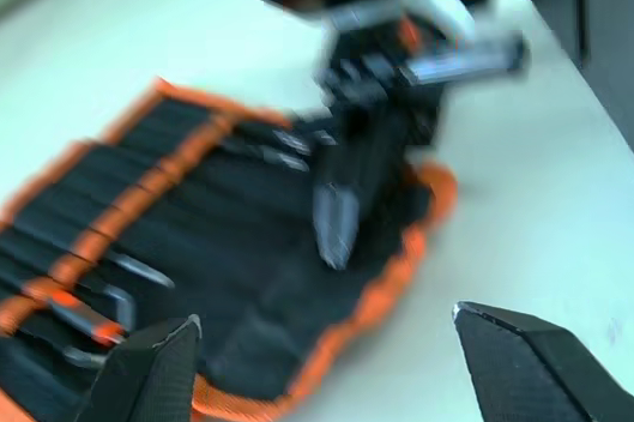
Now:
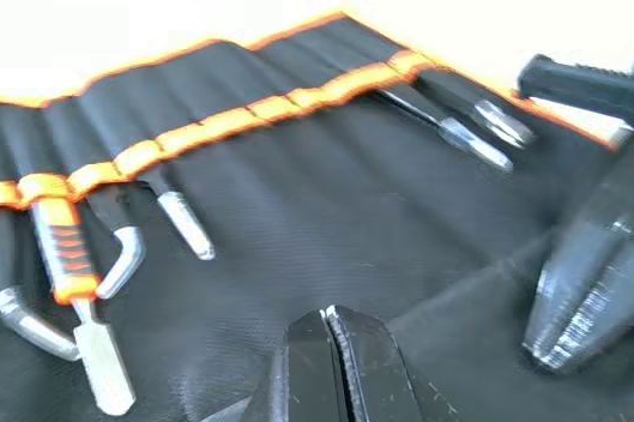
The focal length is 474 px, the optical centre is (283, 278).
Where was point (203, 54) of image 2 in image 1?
[84, 159]
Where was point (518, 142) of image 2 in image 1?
[307, 148]
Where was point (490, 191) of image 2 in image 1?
[303, 184]
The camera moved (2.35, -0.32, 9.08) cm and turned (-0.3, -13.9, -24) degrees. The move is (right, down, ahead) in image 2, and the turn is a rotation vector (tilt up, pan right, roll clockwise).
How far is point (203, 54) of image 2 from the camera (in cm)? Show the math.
In image 1: (84, 159)
Lens distortion: small
With the camera's turn undone = (84, 159) rotated by (0.3, 13.9, 24) degrees = (267, 119)
Parallax in y = 119 - 54 = 65 px
Pixels from centre = 119 - 278 = -159 px
Depth = (focal length × move down - pixels from centre × move ahead) / parallax = (474 × (-0.32) - (-159) × 9.08) / 65 = (-151.68 - (-1443.72)) / 65 = 1292.04 / 65 = 19.9 cm
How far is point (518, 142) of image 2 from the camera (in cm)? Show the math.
In image 1: (307, 148)
Lens distortion: small
With the camera's turn undone = (307, 148) rotated by (0.3, 13.9, 24) degrees = (478, 185)
Parallax in y = 185 - 142 = 43 px
Pixels from centre = 185 - 278 = -93 px
Depth = (focal length × move down - pixels from centre × move ahead) / parallax = (474 × (-0.32) - (-93) × 9.08) / 43 = (-151.68 - (-844.44)) / 43 = 692.76 / 43 = 16.1 cm
